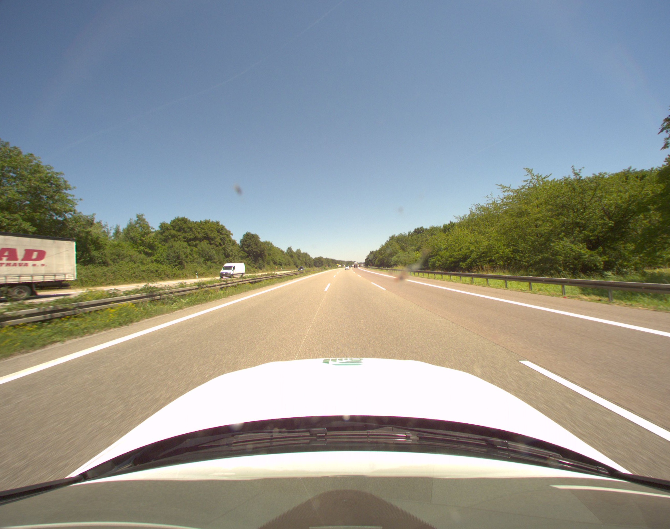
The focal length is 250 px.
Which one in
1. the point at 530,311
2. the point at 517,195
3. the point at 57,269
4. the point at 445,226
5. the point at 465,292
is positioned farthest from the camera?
the point at 445,226

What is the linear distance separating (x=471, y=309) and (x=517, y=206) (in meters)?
24.1

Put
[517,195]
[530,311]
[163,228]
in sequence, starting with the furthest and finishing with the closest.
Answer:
1. [163,228]
2. [517,195]
3. [530,311]

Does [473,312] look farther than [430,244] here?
No

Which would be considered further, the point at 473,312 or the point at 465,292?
the point at 465,292

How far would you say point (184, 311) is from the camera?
9241mm

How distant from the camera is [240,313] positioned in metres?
8.59

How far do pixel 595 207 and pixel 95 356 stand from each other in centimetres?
2679

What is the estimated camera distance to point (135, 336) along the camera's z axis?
19.4 feet

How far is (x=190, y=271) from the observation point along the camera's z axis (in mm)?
49481

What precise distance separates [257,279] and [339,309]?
15.3 m

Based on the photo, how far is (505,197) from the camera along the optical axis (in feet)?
96.1

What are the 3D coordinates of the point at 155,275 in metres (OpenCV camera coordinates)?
(-28.48, 1.92, 38.84)

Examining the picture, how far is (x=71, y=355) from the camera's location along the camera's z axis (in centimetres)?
459

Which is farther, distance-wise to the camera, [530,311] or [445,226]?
[445,226]

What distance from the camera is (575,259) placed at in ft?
55.9

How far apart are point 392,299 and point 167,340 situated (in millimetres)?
8363

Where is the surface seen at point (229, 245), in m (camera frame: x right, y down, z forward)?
(-29.63, -4.66, 67.54)

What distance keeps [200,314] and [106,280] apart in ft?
105

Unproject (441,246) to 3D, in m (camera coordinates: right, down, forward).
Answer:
(17.08, -2.79, 41.97)

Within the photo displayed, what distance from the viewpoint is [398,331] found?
222 inches

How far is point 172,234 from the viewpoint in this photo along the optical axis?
56.8 m

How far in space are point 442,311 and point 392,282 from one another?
13.4m
